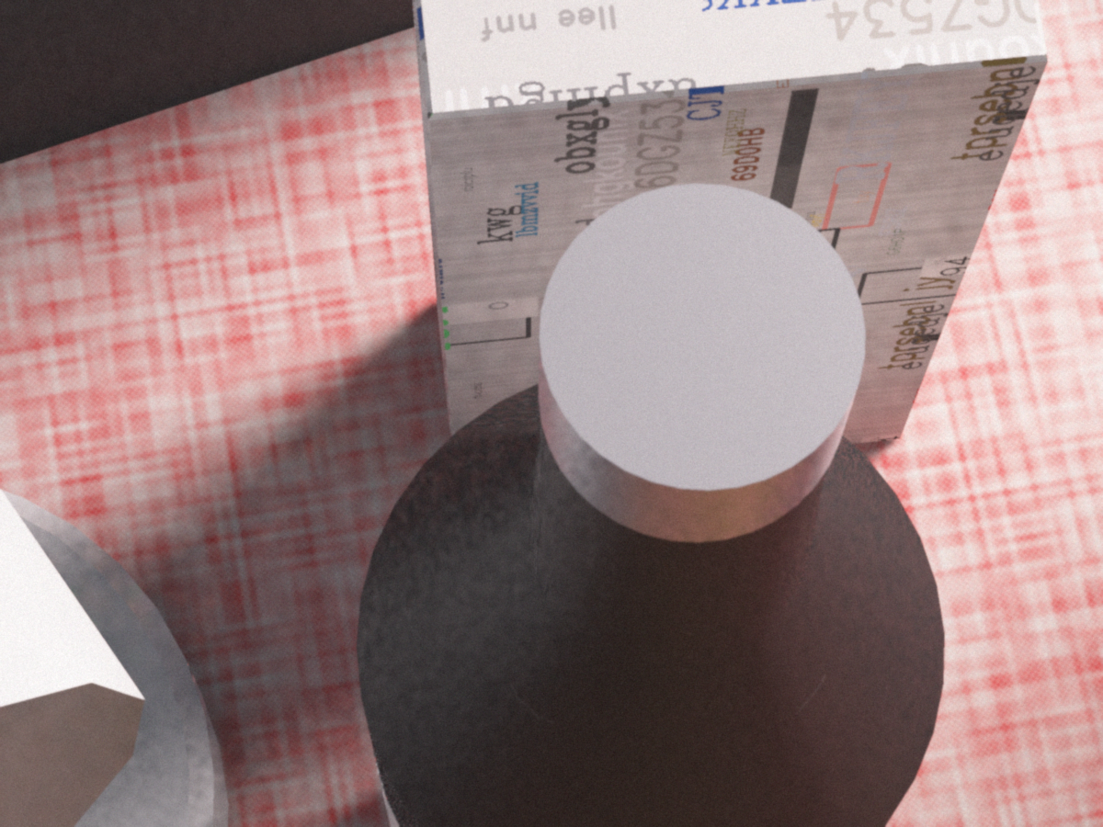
How much more distant than the spot at pixel column 541, row 94 is the spot at pixel column 85, row 78 (millimeters)?
Answer: approx. 165 millimetres
How far apart are the box at column 724, row 107 and the spot at pixel column 568, row 735 in real space, point to point (millimeters)?
Answer: approx. 117 millimetres
Find the depth of the box at column 724, row 107. Use millimeters.
Answer: approx. 421 millimetres
